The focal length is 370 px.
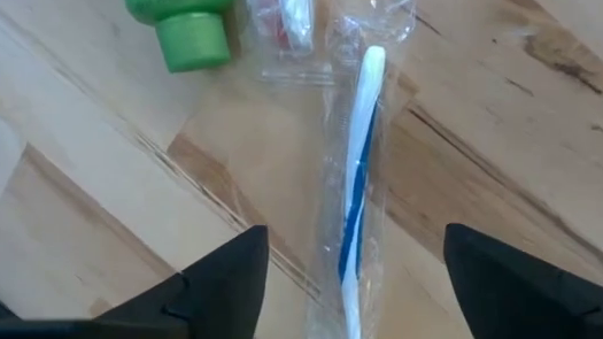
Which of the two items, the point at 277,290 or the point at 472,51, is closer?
the point at 472,51

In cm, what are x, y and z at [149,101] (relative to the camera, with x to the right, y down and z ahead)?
(-6.3, -2.8, 16.0)

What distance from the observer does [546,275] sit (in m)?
0.069

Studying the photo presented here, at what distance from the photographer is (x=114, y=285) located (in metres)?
0.190

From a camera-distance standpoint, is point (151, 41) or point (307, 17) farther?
point (151, 41)

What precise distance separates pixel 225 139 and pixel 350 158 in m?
0.053

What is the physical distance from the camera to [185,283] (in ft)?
0.231

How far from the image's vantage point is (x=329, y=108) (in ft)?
0.459

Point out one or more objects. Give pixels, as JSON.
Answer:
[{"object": "clear-wrapped blue-and-white toothbrush", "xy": [353, 215]}]

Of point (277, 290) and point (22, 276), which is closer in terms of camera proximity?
point (277, 290)

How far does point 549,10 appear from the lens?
11.3 cm

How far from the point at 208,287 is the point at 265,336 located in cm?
11.9

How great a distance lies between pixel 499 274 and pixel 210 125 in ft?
0.389

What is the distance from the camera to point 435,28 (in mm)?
124

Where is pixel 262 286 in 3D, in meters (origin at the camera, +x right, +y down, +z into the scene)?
(-0.010, 0.031, 0.098)

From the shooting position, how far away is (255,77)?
0.142 m

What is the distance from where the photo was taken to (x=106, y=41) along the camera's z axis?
159mm

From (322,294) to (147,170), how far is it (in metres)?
0.094
